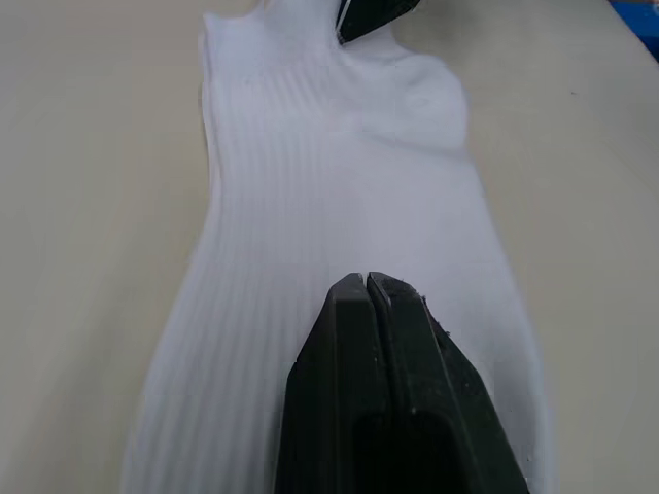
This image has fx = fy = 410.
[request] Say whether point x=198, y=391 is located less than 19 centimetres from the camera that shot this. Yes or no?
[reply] Yes.
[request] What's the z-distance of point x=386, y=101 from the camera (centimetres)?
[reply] Its depth is about 14.9 centimetres.
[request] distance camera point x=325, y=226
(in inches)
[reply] That's 4.4 inches.
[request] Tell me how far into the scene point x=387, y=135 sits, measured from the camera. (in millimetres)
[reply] Approximately 138 millimetres.
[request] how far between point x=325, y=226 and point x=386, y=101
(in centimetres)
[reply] 6.5 centimetres or so.
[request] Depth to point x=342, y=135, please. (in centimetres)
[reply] 13.5 centimetres.
